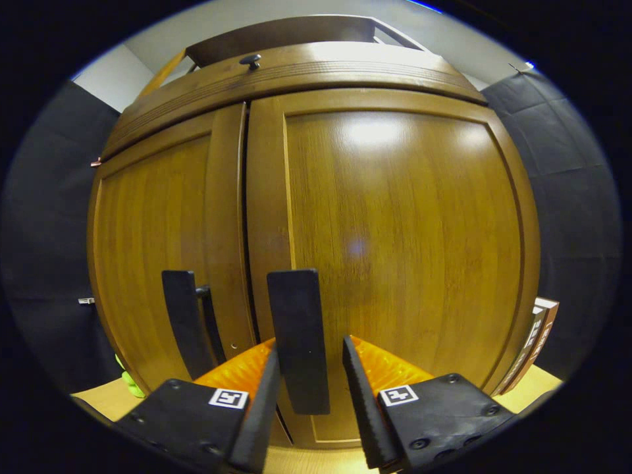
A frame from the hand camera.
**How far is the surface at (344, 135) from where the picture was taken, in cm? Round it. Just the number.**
15

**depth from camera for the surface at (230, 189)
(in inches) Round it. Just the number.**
6

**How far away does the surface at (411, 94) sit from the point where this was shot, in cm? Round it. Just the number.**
14

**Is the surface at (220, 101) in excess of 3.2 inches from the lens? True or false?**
true

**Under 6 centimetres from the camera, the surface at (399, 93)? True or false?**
false

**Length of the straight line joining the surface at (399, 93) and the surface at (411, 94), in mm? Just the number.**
12

